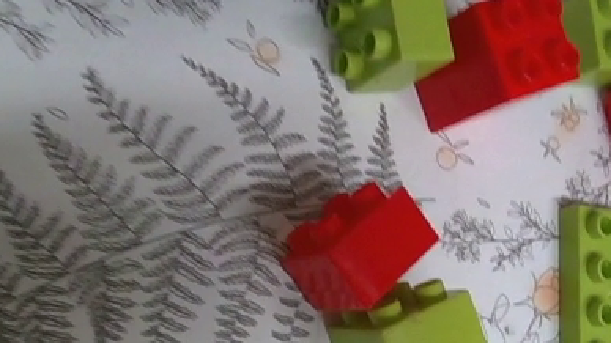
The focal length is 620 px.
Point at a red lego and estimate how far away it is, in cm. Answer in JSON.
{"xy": [359, 244], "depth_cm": 16.3}
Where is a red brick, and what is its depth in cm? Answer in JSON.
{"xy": [498, 54], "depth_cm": 18.0}
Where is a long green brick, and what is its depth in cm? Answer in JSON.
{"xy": [603, 288], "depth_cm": 22.4}
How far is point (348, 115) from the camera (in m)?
0.203
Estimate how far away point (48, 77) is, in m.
0.168
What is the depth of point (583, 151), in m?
0.241
